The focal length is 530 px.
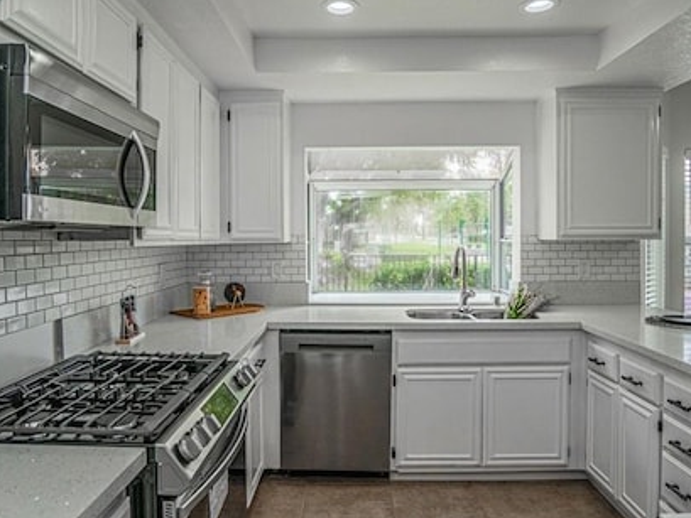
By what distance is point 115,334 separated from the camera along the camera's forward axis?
2429mm

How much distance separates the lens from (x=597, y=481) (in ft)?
9.32

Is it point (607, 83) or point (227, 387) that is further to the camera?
point (607, 83)

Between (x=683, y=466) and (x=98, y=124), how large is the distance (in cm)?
241

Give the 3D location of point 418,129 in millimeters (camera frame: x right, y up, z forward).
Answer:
(495, 892, 3628)

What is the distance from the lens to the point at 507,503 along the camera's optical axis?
2.77 meters

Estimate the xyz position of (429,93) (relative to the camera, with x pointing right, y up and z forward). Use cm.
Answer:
(53, 105, 335)

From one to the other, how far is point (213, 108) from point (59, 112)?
1917 mm

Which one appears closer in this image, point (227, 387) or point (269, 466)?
point (227, 387)

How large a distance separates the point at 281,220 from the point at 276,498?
1.58 metres

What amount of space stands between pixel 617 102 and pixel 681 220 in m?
1.08

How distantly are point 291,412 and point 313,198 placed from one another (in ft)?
5.15

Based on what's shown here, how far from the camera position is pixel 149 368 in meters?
1.84

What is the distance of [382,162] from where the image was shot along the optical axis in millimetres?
3855

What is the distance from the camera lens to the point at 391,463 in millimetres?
2988

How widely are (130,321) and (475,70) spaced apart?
7.20 ft

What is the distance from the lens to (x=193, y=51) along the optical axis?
2592mm

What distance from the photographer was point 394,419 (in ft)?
9.77

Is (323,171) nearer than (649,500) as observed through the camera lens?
No

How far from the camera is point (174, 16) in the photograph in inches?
85.3

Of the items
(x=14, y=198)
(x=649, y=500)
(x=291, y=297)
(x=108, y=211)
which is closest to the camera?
(x=14, y=198)

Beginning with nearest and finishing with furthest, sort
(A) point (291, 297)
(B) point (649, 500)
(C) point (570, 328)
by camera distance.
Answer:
(B) point (649, 500) < (C) point (570, 328) < (A) point (291, 297)

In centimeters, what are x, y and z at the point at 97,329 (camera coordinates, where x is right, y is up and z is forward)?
(-106, -30, 226)
